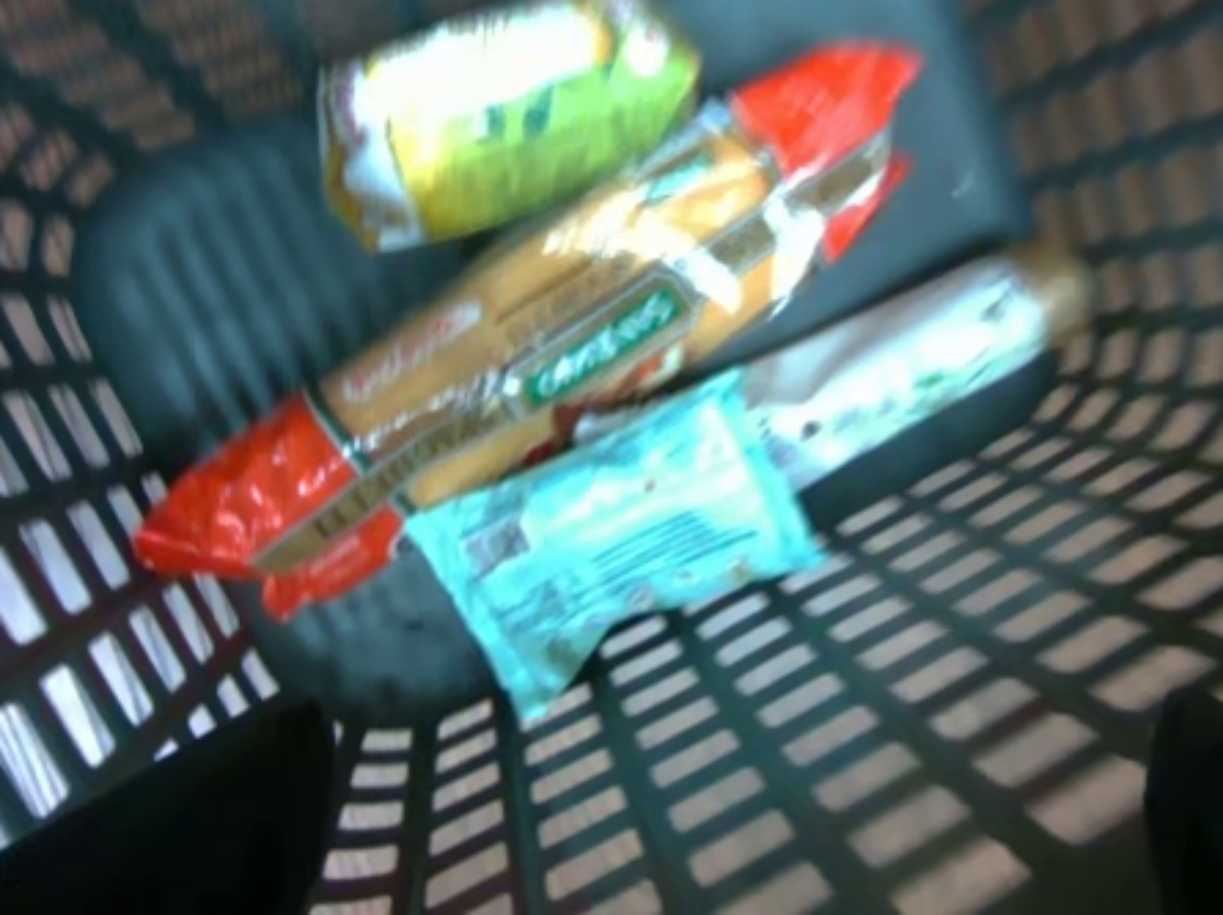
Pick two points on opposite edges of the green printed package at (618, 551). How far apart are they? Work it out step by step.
Real span ≈ 12.4 cm
Endpoints: (466, 621), (781, 477)
Span in the image = √((781 - 466)² + (621 - 477)²) = 346 px
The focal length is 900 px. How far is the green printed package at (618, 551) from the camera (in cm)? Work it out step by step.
Distance = focal length · real span / span in the image = 900 · 12.4 / 346 = 32.3 cm
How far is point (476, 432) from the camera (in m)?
0.311
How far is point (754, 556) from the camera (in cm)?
33.0
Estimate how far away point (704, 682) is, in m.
0.300
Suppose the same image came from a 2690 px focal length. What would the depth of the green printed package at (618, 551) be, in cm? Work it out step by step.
Distance = focal length · real span / span in the image = 2690 · 12.4 / 346 = 96.4 cm
